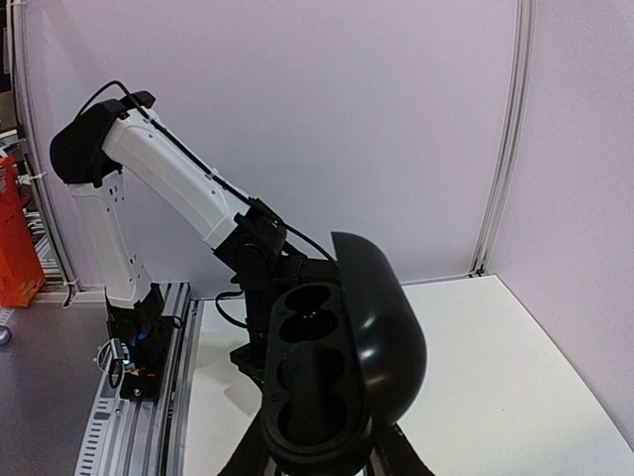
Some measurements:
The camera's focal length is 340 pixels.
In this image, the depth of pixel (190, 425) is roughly 424 mm.
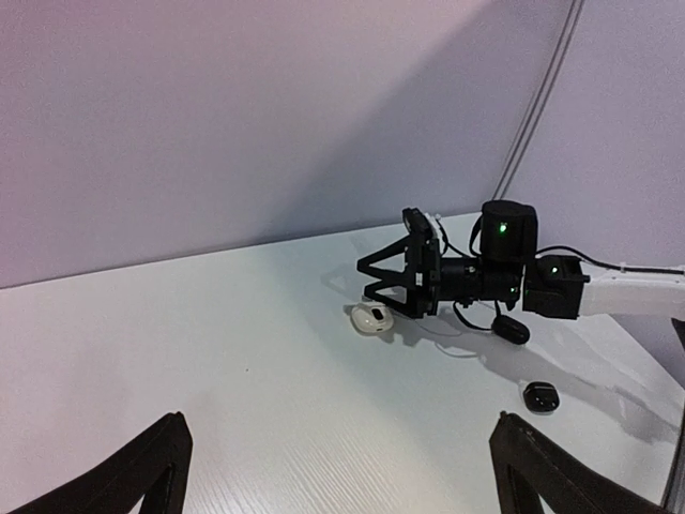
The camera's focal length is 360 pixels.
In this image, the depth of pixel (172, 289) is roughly 439 mm.
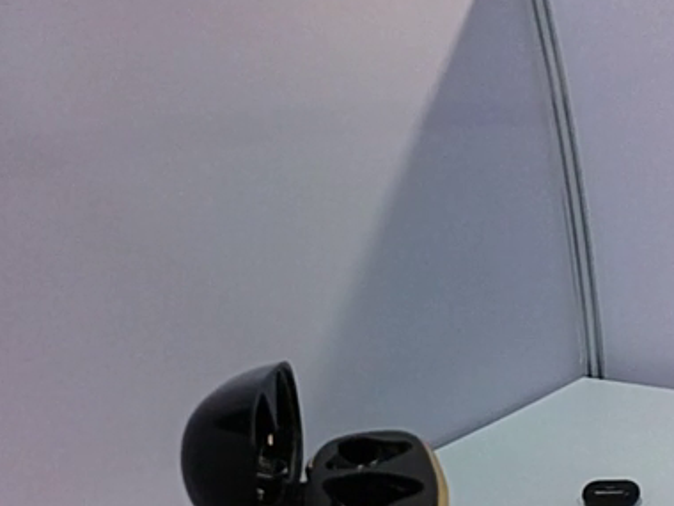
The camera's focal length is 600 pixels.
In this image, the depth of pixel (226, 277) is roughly 717 mm.
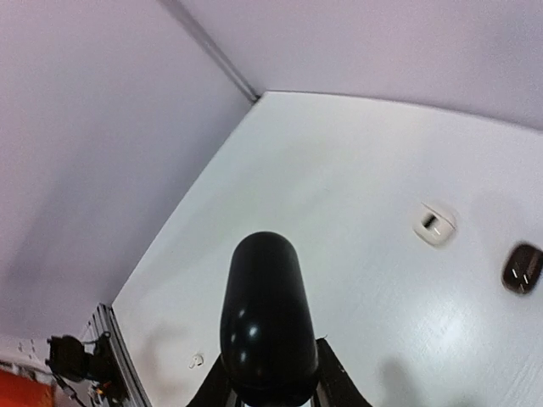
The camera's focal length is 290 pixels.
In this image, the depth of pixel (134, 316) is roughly 560 mm.
